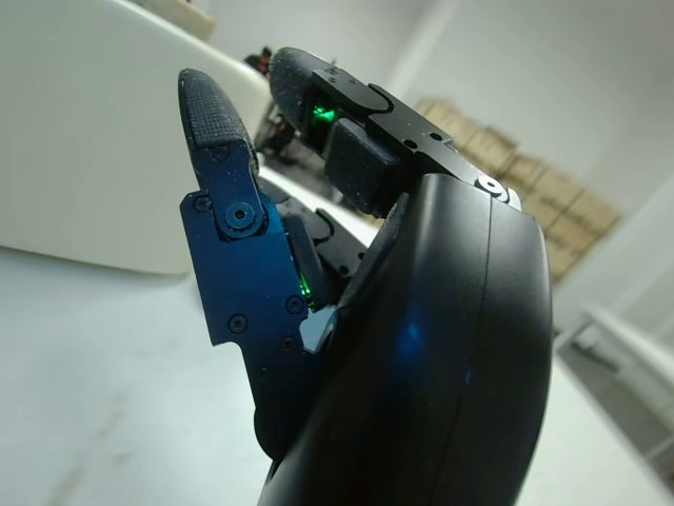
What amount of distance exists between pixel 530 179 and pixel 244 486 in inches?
111.76

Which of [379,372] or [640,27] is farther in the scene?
[640,27]

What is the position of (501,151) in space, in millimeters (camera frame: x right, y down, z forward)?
(1267, -692, 2271)

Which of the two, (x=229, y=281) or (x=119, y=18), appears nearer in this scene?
(x=229, y=281)

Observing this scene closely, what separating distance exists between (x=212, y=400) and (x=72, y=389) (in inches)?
2.88

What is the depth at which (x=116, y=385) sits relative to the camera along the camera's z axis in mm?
177

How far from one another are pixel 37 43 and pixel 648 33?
403.2 centimetres

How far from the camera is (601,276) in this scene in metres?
2.670

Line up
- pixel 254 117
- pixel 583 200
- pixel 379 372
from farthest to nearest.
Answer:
pixel 583 200, pixel 254 117, pixel 379 372

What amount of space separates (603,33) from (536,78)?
587mm

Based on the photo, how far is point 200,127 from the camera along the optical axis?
79 millimetres

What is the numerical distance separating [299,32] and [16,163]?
427.3 centimetres

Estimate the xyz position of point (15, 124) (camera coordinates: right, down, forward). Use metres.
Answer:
(-0.174, -0.069, 0.172)

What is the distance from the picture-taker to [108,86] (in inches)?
6.81

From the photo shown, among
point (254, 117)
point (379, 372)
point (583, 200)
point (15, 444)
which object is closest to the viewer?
point (379, 372)

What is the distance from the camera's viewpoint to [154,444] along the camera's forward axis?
0.162 metres

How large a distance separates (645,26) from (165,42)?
13.056 ft

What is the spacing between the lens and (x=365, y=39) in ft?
11.407

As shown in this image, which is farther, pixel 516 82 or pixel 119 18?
pixel 516 82

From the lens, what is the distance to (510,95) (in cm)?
299.2

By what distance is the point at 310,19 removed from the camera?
141.97 inches

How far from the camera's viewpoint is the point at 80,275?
0.720 ft

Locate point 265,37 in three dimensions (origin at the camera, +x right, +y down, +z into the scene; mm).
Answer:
(-721, -2532, 3800)
